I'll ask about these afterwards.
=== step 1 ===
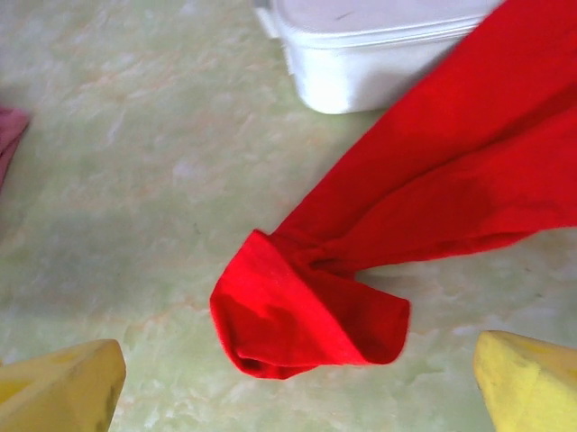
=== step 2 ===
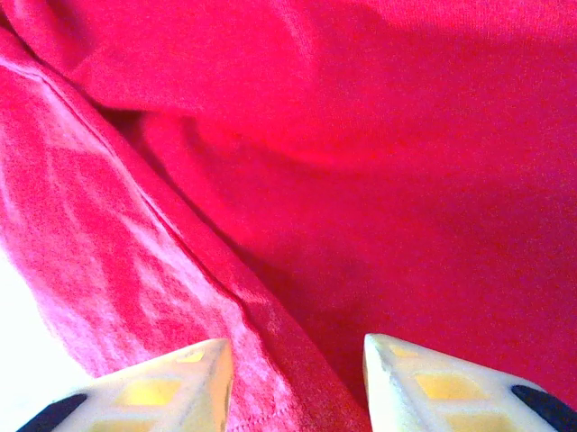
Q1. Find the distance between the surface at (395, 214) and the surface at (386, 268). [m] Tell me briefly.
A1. Best guess: 0.017 meters.

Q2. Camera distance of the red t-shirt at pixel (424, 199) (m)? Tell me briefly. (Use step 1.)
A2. I'd estimate 0.260 meters.

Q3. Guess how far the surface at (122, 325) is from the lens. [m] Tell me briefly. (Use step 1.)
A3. Around 0.292 meters.

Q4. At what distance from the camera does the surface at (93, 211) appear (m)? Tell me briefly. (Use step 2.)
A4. 0.118 meters.

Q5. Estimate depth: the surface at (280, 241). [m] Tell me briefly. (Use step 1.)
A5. That's 0.249 meters.

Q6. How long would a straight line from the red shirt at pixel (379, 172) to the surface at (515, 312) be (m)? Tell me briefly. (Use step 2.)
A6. I'd say 0.057 meters.

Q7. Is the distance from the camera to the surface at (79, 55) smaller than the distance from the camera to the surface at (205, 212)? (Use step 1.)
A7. no

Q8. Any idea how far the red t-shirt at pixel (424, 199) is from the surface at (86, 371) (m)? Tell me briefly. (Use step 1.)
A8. About 0.237 meters, straight-line.

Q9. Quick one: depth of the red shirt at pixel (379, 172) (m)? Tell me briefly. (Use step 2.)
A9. The depth is 0.109 meters.

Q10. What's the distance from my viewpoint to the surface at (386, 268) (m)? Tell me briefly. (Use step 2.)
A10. Roughly 0.107 meters from the viewpoint.

